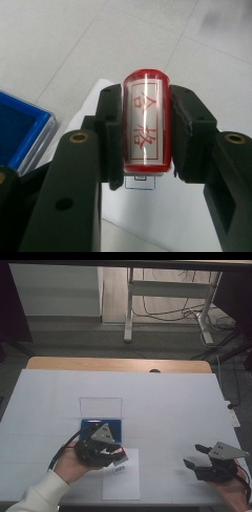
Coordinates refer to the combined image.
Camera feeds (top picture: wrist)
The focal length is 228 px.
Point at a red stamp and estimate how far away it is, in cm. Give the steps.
Location: (146, 126)
Opposite edges: (146, 69), (146, 174)
Span in the image = 174 - 69 = 105 px
Physical span ≈ 4.8 cm
Depth = focal length × physical span / span in the image = 228 × 4.8 / 105 = 10.4 cm
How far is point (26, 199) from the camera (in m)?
0.07
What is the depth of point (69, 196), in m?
0.06
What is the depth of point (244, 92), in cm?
22.3
